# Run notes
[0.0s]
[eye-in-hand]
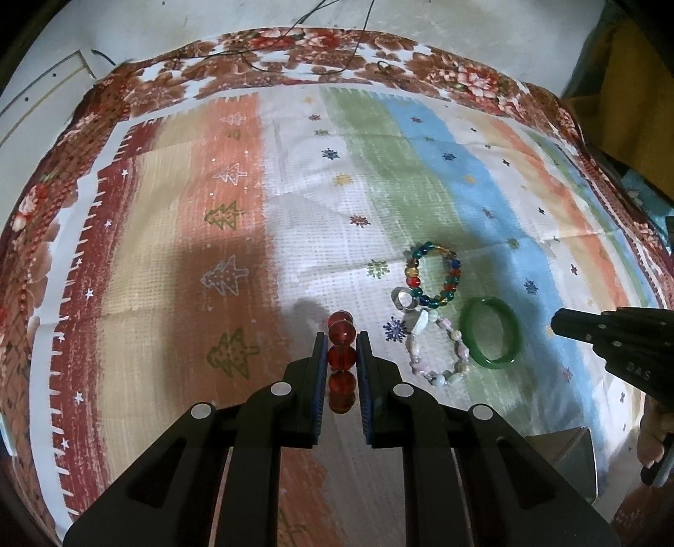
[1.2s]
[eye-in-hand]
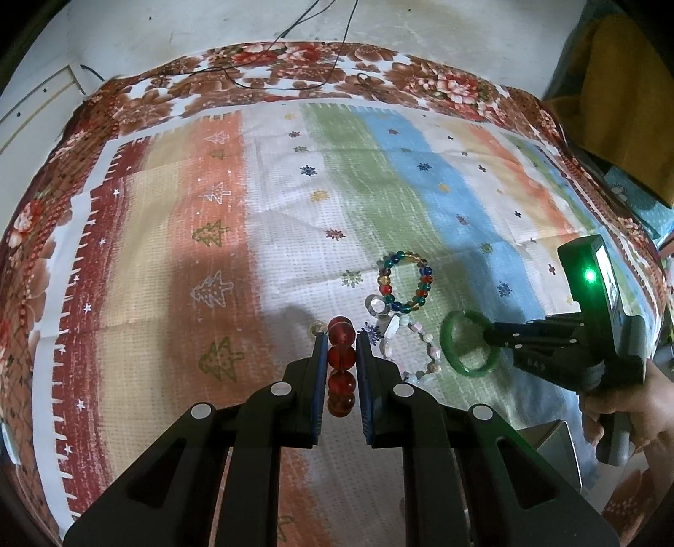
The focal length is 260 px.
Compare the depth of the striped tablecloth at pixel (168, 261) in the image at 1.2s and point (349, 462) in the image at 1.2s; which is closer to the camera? Point (349, 462) in the image at 1.2s
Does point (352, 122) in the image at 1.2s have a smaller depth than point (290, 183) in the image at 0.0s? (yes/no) No
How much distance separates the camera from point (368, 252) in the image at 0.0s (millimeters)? 239 millimetres
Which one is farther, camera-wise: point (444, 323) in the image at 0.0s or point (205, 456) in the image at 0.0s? Point (444, 323) in the image at 0.0s
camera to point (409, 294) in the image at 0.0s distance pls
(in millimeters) 223 millimetres
